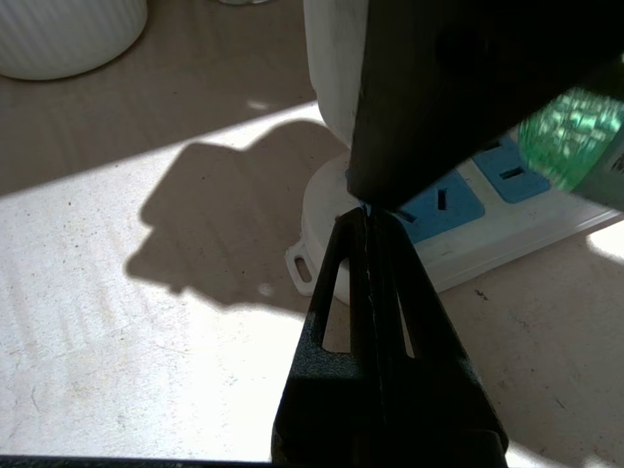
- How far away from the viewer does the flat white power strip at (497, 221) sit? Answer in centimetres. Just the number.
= 13.4
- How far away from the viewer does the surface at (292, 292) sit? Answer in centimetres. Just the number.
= 16.7
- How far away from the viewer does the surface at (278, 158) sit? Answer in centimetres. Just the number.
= 20.4
